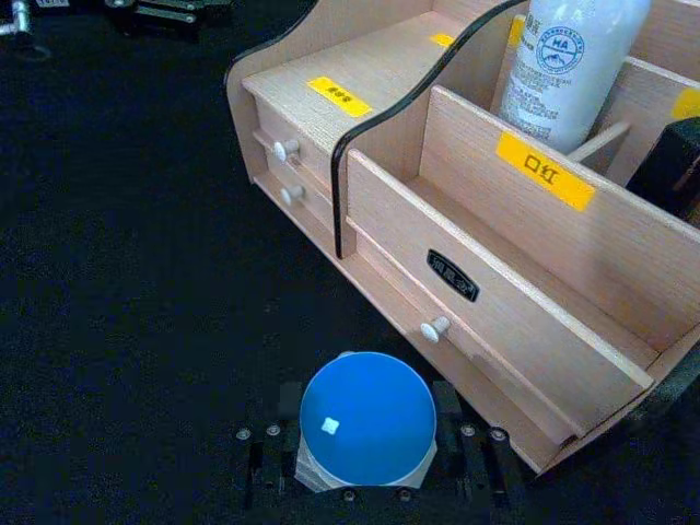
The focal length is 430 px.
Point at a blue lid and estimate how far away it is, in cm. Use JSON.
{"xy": [368, 407], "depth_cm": 15.5}
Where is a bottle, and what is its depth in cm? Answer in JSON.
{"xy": [576, 43], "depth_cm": 16.9}
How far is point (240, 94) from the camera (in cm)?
28.1
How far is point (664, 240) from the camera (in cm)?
16.5
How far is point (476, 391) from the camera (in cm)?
22.4
